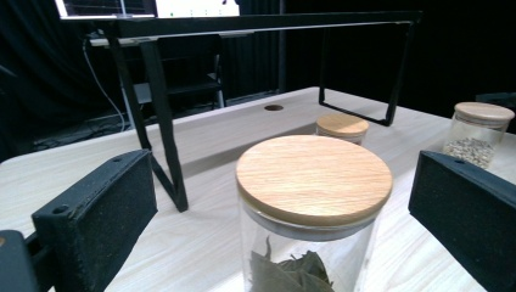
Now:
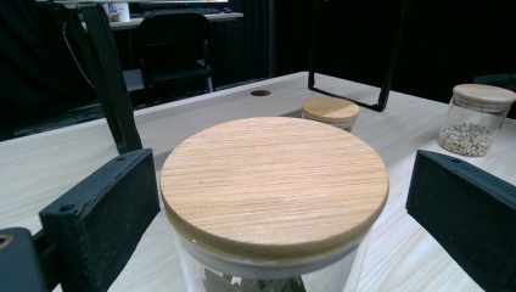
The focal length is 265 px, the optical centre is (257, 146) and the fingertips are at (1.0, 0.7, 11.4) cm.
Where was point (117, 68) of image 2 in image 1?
[163, 90]
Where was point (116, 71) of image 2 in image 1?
[162, 92]
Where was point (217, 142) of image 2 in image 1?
[269, 154]
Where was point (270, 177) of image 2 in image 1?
[312, 177]
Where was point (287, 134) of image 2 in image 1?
[319, 148]
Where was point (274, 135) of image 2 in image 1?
[309, 149]
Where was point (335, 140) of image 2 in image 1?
[354, 153]
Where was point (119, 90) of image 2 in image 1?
[164, 109]
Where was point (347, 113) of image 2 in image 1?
[358, 129]
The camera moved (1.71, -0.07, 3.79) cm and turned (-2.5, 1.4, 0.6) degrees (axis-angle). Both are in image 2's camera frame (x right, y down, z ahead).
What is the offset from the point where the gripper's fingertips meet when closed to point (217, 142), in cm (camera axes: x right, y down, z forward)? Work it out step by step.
Match in image 1: (269, 154)
Lens distortion: small
Without the rotation = (269, 154) rotated by (2.5, -1.4, -0.6) degrees = (263, 142)
Disparity in x = 263 − 217 = 46 px
Pixels from centre = 263 − 257 = 6 px
Depth = (focal length × move right − pixels from centre × move ahead) ÷ disparity = (265 × 1.71 − 6 × 3.79) ÷ 46 = (453.15 − 22.74) ÷ 46 = 430.41 ÷ 46 = 9.4 cm
Right of the camera = (x − centre x) × depth ÷ focal length = (217 − 257) × 9.4 ÷ 265 = -1.4 cm
Down from the camera = (y − centre y) × depth ÷ focal length = (142 − 146) × 9.4 ÷ 265 = -0.1 cm
From the fingertips = (right, down, depth) − fingertips = (-1.4, -0.1, 9.4) − (1.0, 0.7, 11.4) = (-2.4, -0.8, -2.0) cm
Between the fingers? maybe
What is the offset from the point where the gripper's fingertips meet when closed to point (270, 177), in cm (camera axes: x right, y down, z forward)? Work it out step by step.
Match in image 1: (312, 177)
Lens distortion: small
Without the rotation = (312, 177) rotated by (2.5, -1.4, -0.6) degrees = (305, 165)
Disparity in x = 305 − 270 = 35 px
Pixels from centre = 305 − 257 = 48 px
Depth = (focal length × move right − pixels from centre × move ahead) ÷ disparity = (265 × 1.71 − 48 × 3.79) ÷ 35 = (453.15 − 181.92) ÷ 35 = 271.23 ÷ 35 = 7.7 cm
Right of the camera = (x − centre x) × depth ÷ focal length = (270 − 257) × 7.7 ÷ 265 = 0.4 cm
Down from the camera = (y − centre y) × depth ÷ focal length = (177 − 146) × 7.7 ÷ 265 = 0.9 cm
From the fingertips = (right, down, depth) − fingertips = (0.4, 0.9, 7.7) − (1.0, 0.7, 11.4) = (-0.6, 0.2, -3.7) cm
Between the fingers? maybe
